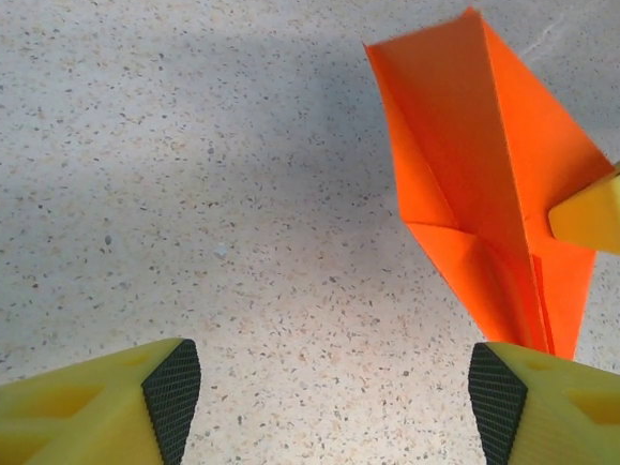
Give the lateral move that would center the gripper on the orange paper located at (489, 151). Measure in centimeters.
right: 5.9
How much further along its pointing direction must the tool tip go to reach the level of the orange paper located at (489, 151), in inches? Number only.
3.4
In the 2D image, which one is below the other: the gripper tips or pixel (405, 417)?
pixel (405, 417)
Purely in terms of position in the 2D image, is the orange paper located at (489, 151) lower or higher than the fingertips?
higher
